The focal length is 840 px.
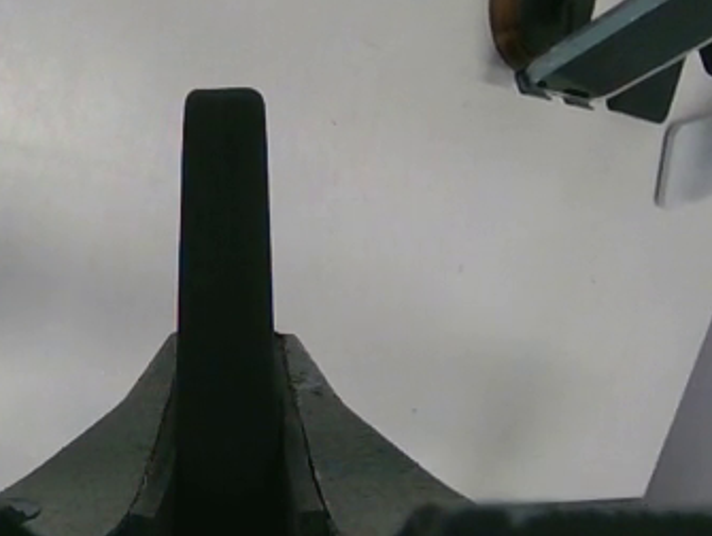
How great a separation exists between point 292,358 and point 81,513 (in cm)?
6.0

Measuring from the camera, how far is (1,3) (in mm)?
290

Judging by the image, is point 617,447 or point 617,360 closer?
point 617,360

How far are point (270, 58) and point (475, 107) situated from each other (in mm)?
152

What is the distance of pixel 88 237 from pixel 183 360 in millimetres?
257

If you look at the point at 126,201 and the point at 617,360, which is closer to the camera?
the point at 126,201

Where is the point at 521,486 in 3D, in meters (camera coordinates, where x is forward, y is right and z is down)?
(0.656, 0.123, 0.165)

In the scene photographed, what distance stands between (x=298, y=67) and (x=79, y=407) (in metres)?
0.187

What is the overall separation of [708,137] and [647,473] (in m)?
0.316

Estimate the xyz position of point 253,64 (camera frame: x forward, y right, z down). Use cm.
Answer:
(37.5, -4.7, -9.2)

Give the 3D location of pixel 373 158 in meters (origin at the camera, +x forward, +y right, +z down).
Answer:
(0.444, 0.008, -0.058)

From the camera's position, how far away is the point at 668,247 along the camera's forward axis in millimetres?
700

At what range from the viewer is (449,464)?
0.581 metres

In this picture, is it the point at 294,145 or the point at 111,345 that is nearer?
the point at 111,345

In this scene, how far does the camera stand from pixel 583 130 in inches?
22.45

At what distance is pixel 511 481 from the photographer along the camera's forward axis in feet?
2.109

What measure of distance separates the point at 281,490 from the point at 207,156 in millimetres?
48

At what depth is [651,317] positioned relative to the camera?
717 mm

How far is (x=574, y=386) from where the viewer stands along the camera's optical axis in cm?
66.4

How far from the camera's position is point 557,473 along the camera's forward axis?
689 mm

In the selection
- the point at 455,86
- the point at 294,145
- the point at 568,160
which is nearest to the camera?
the point at 294,145

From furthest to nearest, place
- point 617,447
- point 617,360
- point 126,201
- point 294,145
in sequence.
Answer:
point 617,447
point 617,360
point 294,145
point 126,201

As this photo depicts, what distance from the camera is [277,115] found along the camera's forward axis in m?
0.393
